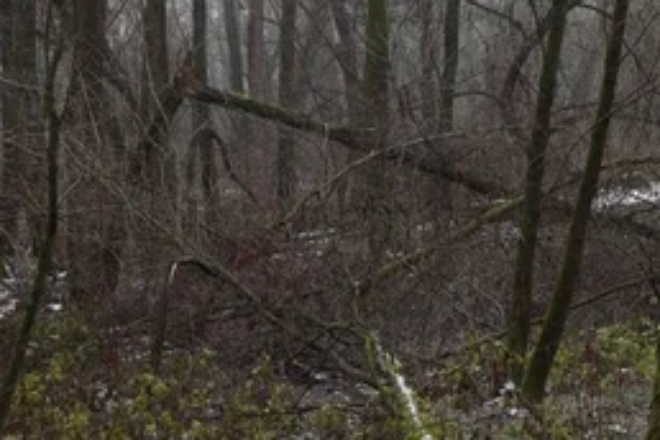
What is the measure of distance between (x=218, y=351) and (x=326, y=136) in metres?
2.76

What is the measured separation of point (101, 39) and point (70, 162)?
2.13m

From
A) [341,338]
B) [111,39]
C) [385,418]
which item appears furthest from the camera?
[111,39]

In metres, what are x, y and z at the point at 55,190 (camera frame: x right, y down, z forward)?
(-1.43, -0.16, 7.40)

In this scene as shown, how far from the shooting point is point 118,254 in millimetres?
11871

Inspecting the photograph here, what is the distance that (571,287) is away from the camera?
346 inches

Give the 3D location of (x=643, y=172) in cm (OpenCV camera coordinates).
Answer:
(282, -42, 1226)

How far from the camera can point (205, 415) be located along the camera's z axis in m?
9.53

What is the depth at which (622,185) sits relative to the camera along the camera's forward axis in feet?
40.7

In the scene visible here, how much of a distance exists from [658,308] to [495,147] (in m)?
2.16

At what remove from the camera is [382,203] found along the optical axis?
1221 cm

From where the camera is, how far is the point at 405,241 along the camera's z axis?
11.9 metres

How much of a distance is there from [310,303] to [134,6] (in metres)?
7.05

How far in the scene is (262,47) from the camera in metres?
31.2

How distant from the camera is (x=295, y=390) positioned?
34.3ft

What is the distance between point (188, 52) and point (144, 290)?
2.27 m

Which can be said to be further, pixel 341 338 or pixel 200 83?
pixel 200 83

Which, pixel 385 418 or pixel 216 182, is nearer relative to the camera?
pixel 385 418

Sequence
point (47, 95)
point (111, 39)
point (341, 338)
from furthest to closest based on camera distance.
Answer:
point (111, 39) > point (341, 338) > point (47, 95)

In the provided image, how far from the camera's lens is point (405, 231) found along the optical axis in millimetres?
11959

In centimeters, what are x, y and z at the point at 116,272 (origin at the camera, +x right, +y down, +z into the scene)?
(-181, 44, 1204)

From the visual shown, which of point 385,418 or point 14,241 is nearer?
point 385,418

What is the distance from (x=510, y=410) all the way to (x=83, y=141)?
412cm
